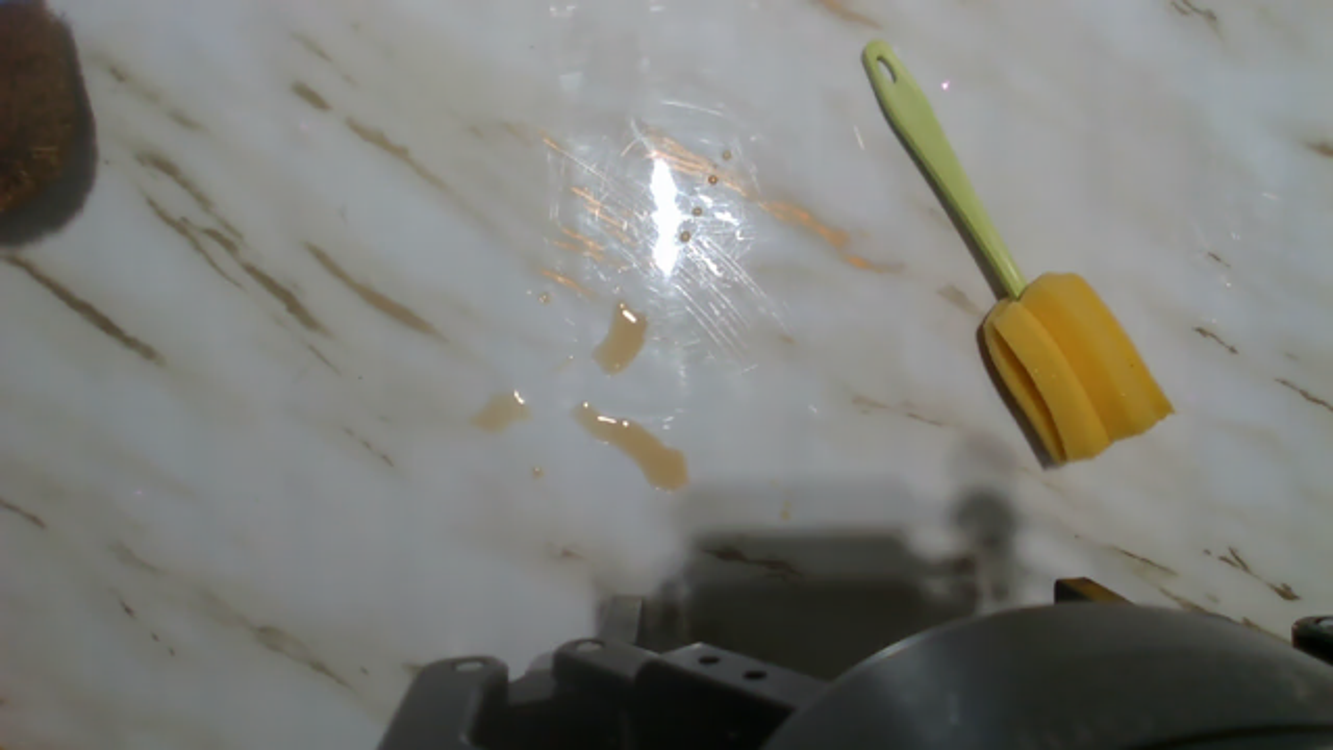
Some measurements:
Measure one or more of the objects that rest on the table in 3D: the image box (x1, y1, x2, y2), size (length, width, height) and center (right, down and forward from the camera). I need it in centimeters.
- yellow sponge brush: [862, 42, 1173, 463]; [19.5, 4.5, 4.6]; [13.5, -5.7, 40.1] cm

